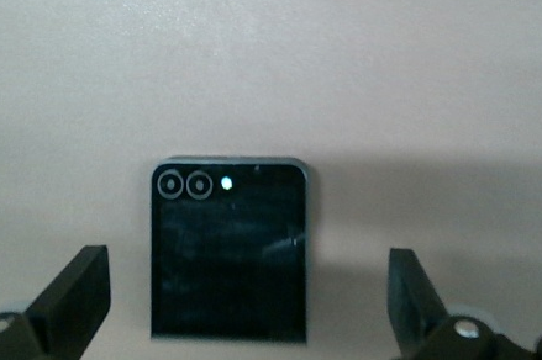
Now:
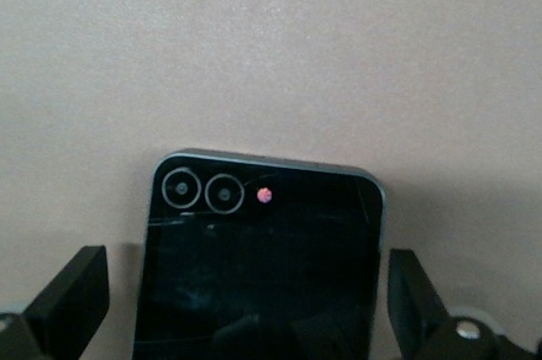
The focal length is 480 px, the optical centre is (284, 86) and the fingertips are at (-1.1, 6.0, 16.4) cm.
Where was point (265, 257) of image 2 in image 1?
[231, 226]
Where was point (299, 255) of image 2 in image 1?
[253, 222]
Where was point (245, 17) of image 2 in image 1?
[202, 60]
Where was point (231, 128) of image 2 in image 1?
[202, 139]
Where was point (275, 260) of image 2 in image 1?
[238, 227]
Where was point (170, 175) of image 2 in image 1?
[163, 176]
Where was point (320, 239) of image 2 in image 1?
[266, 210]
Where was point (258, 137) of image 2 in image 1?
[221, 143]
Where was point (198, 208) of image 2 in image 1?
[183, 197]
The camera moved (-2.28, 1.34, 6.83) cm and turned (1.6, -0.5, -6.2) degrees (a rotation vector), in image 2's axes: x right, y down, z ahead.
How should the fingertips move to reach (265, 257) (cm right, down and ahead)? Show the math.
Match in image 1: (231, 226)
Lens distortion: small
With the camera's turn undone = (231, 226) rotated by (-1.6, 0.5, 6.2) degrees = (219, 234)
Shift in x = 219 - 265 = -46 px
Pixels from centre = 219 - 284 = -65 px
Depth = (focal length × move right - pixels from centre × move ahead) / shift = (480 × (-2.28) - (-65) × 6.83) / (-46) = (-1094.4 - (-443.95)) / (-46) = -650.45 / (-46) = 14.1 cm
Right of the camera = (x - centre x) × depth / focal length = (265 - 284) × 14.1 / 480 = -0.6 cm
Down from the camera = (y - centre y) × depth / focal length = (257 - 86) × 14.1 / 480 = 5.0 cm
Offset = (right, down, depth) - fingertips = (-0.6, 5.0, 14.1) - (-1.1, 6.0, 16.4) = (0.5, -1.0, -2.3) cm
If I closed now, would that point be between the fingertips? maybe
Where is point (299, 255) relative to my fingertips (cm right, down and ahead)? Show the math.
Match in image 1: (253, 222)
Lens distortion: small
With the camera's turn undone = (253, 222) rotated by (-1.6, 0.5, 6.2) degrees = (242, 233)
Shift in x = 242 - 299 = -57 px
Pixels from centre = 242 - 284 = -42 px
Depth = (focal length × move right - pixels from centre × move ahead) / shift = (480 × (-2.28) - (-42) × 6.83) / (-57) = (-1094.4 - (-286.86)) / (-57) = -807.54 / (-57) = 14.2 cm
Right of the camera = (x - centre x) × depth / focal length = (299 - 284) × 14.2 / 480 = 0.4 cm
Down from the camera = (y - centre y) × depth / focal length = (255 - 86) × 14.2 / 480 = 5.0 cm
Offset = (right, down, depth) - fingertips = (0.4, 5.0, 14.2) - (-1.1, 6.0, 16.4) = (1.5, -1.0, -2.2) cm
If I closed now, would that point be between the fingertips? maybe
